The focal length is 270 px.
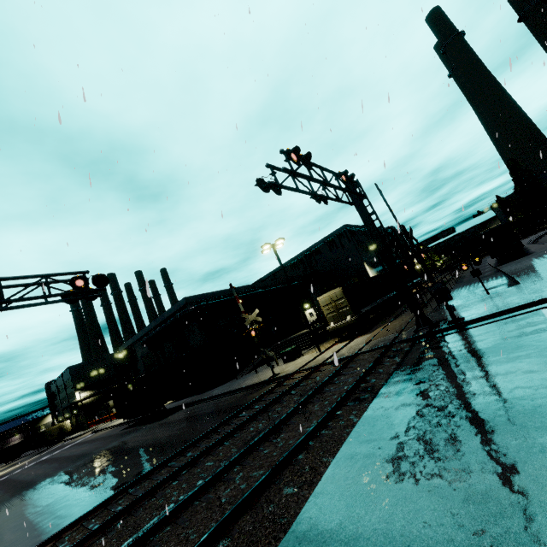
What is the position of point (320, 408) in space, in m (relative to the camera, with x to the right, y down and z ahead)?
(1.65, 4.77, 9.70)

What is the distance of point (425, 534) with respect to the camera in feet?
11.6

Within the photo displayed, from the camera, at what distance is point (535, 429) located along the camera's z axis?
14.8 feet

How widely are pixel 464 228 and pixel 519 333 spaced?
83.4 m

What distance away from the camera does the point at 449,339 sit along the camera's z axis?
11336mm

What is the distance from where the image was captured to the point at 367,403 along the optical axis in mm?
8445

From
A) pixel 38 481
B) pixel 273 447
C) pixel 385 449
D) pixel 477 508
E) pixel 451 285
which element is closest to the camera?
pixel 477 508

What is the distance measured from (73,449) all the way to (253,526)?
39548 mm

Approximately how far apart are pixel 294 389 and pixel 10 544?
12.0m

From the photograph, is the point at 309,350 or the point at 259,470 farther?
the point at 309,350

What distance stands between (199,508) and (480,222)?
3518 inches

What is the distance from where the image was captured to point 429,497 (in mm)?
4094

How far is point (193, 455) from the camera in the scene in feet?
34.6

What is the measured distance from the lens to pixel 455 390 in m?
6.96

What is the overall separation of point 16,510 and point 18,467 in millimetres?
42722

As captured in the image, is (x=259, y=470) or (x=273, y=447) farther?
(x=273, y=447)

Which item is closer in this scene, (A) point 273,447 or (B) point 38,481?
(A) point 273,447

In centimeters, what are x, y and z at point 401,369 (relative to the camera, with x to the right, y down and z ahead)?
(481, 362, 1029)

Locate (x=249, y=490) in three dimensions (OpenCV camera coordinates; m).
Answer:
(-0.56, 4.97, 6.27)

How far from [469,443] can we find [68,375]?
84498 millimetres

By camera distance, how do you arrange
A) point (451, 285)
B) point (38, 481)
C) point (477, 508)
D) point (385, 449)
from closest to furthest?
point (477, 508) < point (385, 449) < point (38, 481) < point (451, 285)

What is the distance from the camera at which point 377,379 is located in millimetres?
10180

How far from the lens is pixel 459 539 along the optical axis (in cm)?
330
